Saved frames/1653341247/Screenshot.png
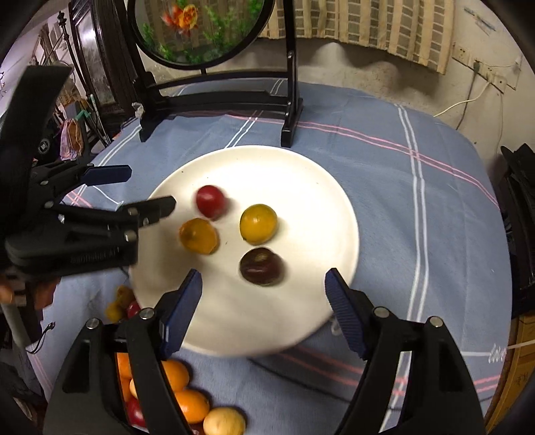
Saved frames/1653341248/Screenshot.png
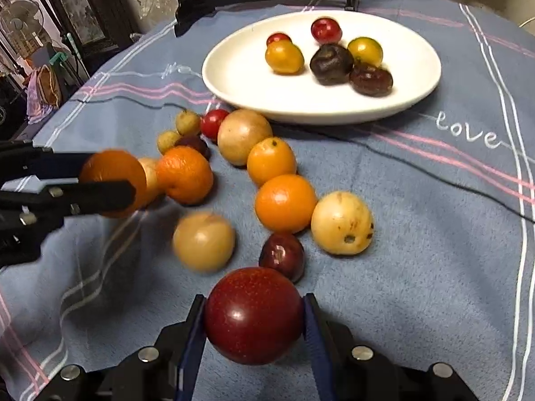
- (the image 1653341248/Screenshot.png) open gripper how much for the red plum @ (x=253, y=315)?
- approx. 3.9 cm
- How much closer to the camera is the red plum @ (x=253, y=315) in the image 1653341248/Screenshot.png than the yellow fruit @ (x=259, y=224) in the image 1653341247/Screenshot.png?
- 10.3 cm
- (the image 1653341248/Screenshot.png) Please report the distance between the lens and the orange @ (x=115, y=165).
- approx. 14.4 cm
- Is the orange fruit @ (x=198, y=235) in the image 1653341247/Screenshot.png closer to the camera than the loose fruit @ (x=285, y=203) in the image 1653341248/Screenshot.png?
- no
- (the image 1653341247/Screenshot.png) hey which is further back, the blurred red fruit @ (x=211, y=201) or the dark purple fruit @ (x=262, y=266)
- the blurred red fruit
